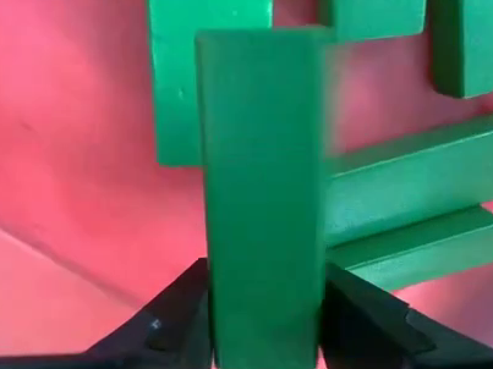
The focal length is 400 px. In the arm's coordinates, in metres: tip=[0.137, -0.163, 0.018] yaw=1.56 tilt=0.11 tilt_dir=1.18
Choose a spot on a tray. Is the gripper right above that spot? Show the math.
Tray: at (374, 103)
Where the gripper would land: (274, 274)
Gap right in the image ~ 0.035 m
Gap up in the image ~ 0.041 m
Image right, in the arm's axes = (cos(yaw), sin(yaw)) = (cos(1.56), sin(1.56)) = (0.011, 1.000)
Image up, in the arm's axes = (-sin(yaw), cos(yaw)) = (-1.000, 0.011)
Move = gap right * image right + gap up * image up = 0.035 * (0.011, 1.000) + 0.041 * (-1.000, 0.011) = (-0.041, 0.035) m
Target = tip + move = (0.137, -0.163) + (-0.041, 0.035) = (0.096, -0.128) m
Length of the move = sqrt((-0.041)**2 + 0.035**2) = 0.054 m
Lined up (within 0.02 m)? 0.054 >= 0.02, so no
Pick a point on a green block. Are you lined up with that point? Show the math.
Green block: at (258, 194)
Where the gripper would land: (274, 274)
Gap right in the image ~ -0.008 m
Gap up in the image ~ 0.031 m
Image right, in the arm's axes = (cos(yaw), sin(yaw)) = (cos(1.56), sin(1.56)) = (0.011, 1.000)
Image up, in the arm's axes = (-sin(yaw), cos(yaw)) = (-1.000, 0.011)
Move = gap right * image right + gap up * image up = -0.008 * (0.011, 1.000) + 0.031 * (-1.000, 0.011) = (-0.031, -0.008) m
Target = tip + move = (0.137, -0.163) + (-0.031, -0.008) = (0.106, -0.171) m
Length of the move = sqrt((-0.031)**2 + (-0.008)**2) = 0.032 m
Lined up (within 0.02 m)? 0.032 >= 0.02, so no
